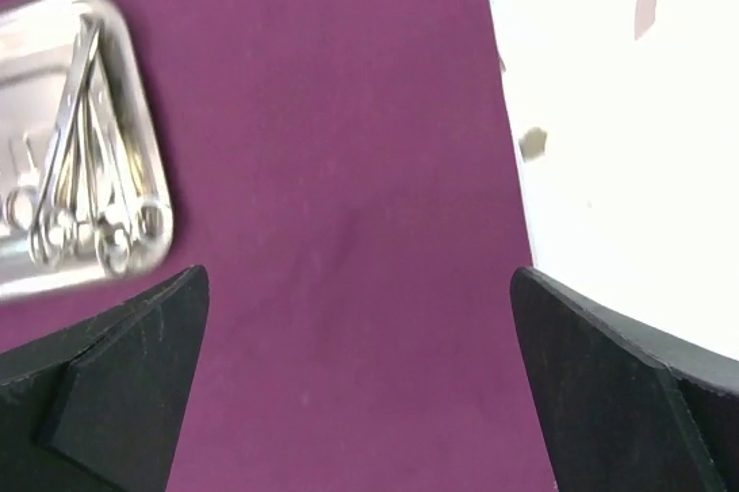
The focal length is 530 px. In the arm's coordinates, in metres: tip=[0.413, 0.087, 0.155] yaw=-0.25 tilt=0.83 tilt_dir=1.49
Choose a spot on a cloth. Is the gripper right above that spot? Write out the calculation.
Cloth: pixel (309, 18)
Going straight down, the gripper lands at: (408, 235)
Offset right in the picture ≈ -0.052 m
Offset up in the picture ≈ 0.114 m
Picture right, in the arm's axes = (cos(yaw), sin(yaw)) = (cos(-0.25), sin(-0.25)) = (0.969, -0.247)
Picture up, in the arm's axes = (-sin(yaw), cos(yaw)) = (0.247, 0.969)
Move = offset right · picture right + offset up · picture up = -0.052 · (0.969, -0.247) + 0.114 · (0.247, 0.969) = (-0.022, 0.123) m
Goal = tip + move = (0.413, 0.087) + (-0.022, 0.123) = (0.391, 0.210) m
Distance to move = √((-0.022)² + 0.123²) = 0.125 m
Lined up (within 0.02 m)? 0.125 ≥ 0.02, so no
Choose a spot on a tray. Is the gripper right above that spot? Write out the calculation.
Tray: pixel (15, 49)
Going straight down, the gripper lands at: (408, 235)
Offset right in the picture ≈ -0.227 m
Offset up in the picture ≈ 0.104 m
Picture right, in the arm's axes = (cos(yaw), sin(yaw)) = (cos(-0.25), sin(-0.25)) = (0.969, -0.247)
Picture up, in the arm's axes = (-sin(yaw), cos(yaw)) = (0.247, 0.969)
Move = offset right · picture right + offset up · picture up = -0.227 · (0.969, -0.247) + 0.104 · (0.247, 0.969) = (-0.194, 0.157) m
Goal = tip + move = (0.413, 0.087) + (-0.194, 0.157) = (0.219, 0.244) m
Distance to move = √((-0.194)² + 0.157²) = 0.250 m
Lined up (within 0.02 m)? 0.250 ≥ 0.02, so no
